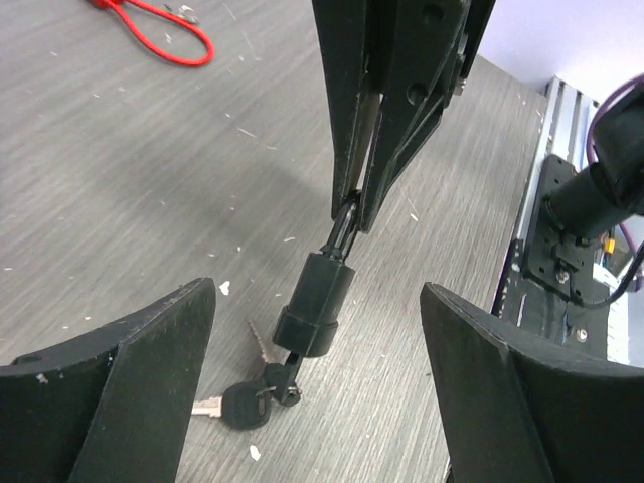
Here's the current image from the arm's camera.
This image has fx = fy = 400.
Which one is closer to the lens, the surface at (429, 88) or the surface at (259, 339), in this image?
The surface at (429, 88)
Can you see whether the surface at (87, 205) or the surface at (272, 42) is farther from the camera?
The surface at (272, 42)
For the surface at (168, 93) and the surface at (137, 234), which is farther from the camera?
The surface at (168, 93)
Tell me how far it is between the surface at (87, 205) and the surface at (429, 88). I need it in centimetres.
24.2 centimetres
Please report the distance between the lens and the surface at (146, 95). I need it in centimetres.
34.2 centimetres
